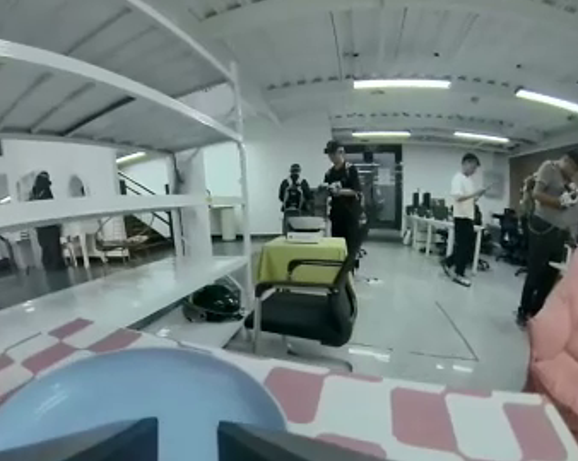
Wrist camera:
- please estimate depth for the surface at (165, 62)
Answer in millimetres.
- About 1309 mm.
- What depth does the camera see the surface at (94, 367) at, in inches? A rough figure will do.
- About 7 in.
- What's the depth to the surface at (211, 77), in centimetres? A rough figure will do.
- About 162 cm.
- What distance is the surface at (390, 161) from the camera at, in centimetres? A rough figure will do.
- About 612 cm.
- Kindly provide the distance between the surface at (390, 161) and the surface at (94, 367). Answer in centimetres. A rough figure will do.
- About 664 cm.
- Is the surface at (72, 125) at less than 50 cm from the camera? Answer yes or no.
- No.
